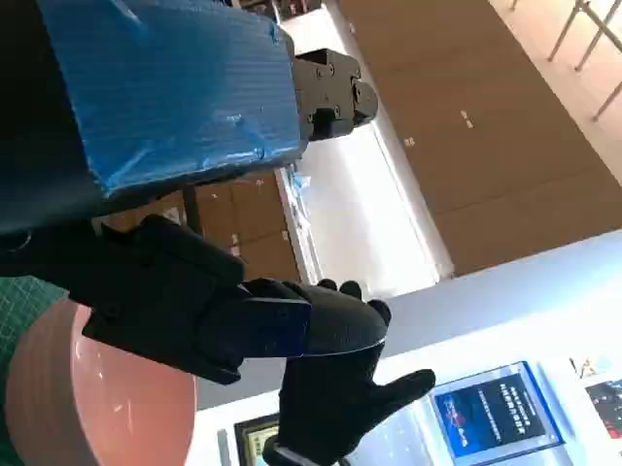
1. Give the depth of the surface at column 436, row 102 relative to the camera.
About 7 feet from the camera.
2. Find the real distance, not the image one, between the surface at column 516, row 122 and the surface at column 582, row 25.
roughly 4 feet
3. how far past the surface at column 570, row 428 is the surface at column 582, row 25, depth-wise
I'd say 5 feet.
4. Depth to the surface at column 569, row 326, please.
Estimated at 3 feet.
